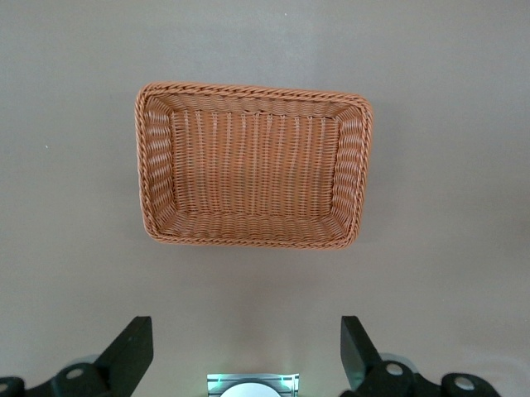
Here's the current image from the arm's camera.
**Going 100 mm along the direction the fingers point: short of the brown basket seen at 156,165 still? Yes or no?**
Yes.

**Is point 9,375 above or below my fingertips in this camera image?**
Below.

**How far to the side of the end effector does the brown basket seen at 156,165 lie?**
Left 161 mm.

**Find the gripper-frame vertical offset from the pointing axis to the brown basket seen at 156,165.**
Up 90 mm.

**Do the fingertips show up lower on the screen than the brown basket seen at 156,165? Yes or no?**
Yes.

